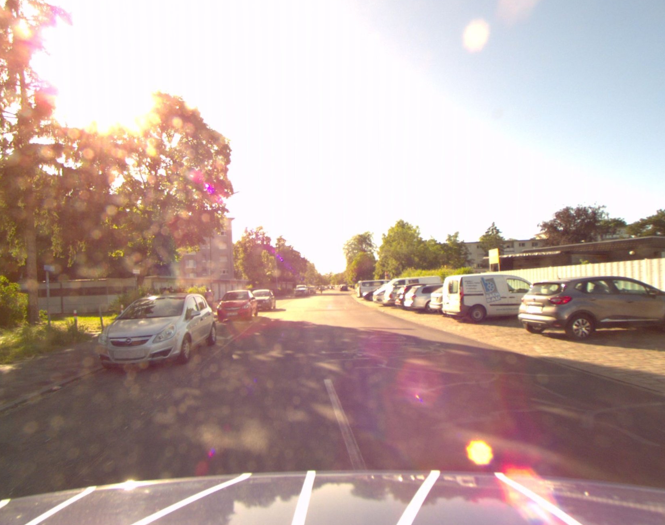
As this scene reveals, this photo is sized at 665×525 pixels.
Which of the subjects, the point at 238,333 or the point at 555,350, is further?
the point at 238,333

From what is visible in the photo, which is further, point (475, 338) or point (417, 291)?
point (417, 291)

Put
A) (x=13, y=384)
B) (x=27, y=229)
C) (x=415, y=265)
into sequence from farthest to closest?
(x=415, y=265) > (x=27, y=229) > (x=13, y=384)

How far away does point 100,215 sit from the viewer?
14.6 meters

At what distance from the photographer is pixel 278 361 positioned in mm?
7956

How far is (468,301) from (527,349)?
468cm

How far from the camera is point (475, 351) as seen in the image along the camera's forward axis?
8767 mm

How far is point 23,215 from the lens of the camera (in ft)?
41.9

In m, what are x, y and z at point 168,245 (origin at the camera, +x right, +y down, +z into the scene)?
(-9.28, -0.94, 20.28)

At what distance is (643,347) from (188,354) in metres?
10.2

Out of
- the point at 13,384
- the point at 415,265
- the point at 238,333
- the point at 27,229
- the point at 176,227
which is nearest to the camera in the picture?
the point at 13,384

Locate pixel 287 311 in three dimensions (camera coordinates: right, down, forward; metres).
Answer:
(-3.02, 3.26, 23.83)

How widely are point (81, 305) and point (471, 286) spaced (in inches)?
943

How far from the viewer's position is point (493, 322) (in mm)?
14417

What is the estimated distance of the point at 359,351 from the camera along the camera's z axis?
897cm

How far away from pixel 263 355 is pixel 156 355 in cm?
271

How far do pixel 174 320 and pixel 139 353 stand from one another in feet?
4.37

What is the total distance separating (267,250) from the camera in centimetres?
6428

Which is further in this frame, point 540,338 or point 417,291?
point 417,291

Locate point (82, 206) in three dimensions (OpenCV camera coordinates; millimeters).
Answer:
(-10449, -2300, 14897)

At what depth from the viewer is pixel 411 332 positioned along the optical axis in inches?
484

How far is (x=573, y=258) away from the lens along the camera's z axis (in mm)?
21862

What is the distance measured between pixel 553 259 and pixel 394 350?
1819 centimetres
